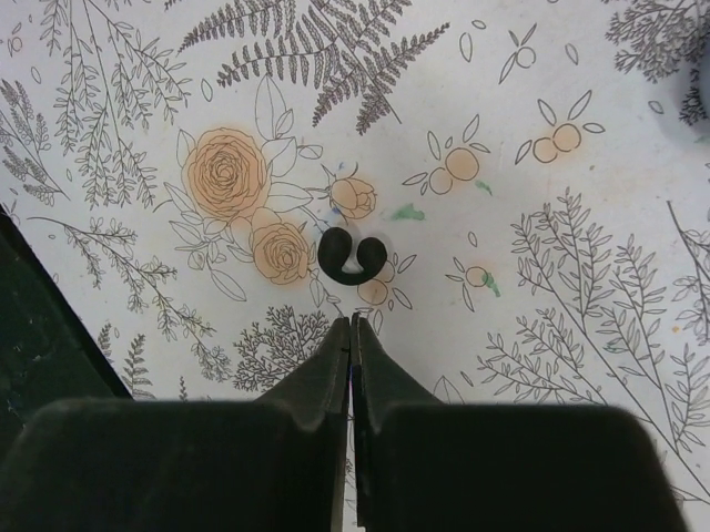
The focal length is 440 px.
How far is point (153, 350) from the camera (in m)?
0.21
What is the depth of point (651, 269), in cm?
15.3
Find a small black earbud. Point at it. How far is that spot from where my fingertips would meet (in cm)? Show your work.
Where the fingertips would meet: pixel (351, 327), depth ≈ 14.9 cm
Small black earbud: pixel (336, 241), depth ≈ 17.4 cm
Ahead = object depth - fingertip depth = 17.4 - 14.9 = 2.5 cm
Right of the fingertips ≈ -0.6 cm
Down from the fingertips ≈ -3.1 cm
Distance = √(ahead² + right² + down²) = √(2.5² + (-0.6)² + (-3.1)²) = 4.0 cm
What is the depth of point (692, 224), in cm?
14.8
